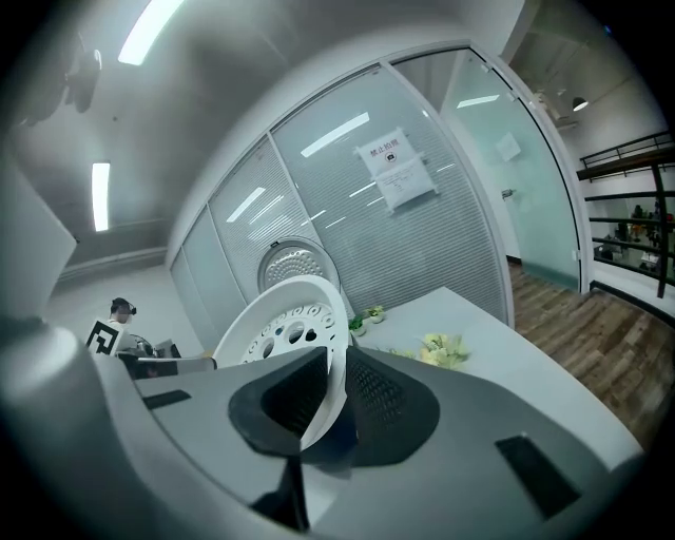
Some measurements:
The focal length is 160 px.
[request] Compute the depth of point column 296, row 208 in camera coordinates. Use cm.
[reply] I'd estimate 114.4cm.
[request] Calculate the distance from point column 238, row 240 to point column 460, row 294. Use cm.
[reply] I get 192.7cm.
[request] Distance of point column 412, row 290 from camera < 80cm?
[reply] no
